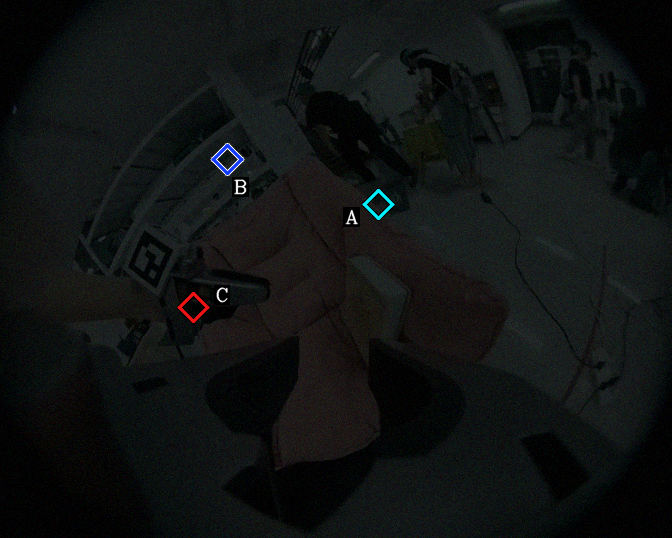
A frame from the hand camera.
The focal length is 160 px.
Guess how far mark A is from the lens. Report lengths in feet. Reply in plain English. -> The distance from the camera to mark A is 5.7 feet.
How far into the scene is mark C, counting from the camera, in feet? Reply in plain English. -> From the viewpoint of this photo, mark C is 0.5 feet away.
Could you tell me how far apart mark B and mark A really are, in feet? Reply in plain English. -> The distance of mark B from mark A is about 5.7 feet.
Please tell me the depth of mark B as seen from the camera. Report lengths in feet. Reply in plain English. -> Mark B is at a depth of 4.2 feet.
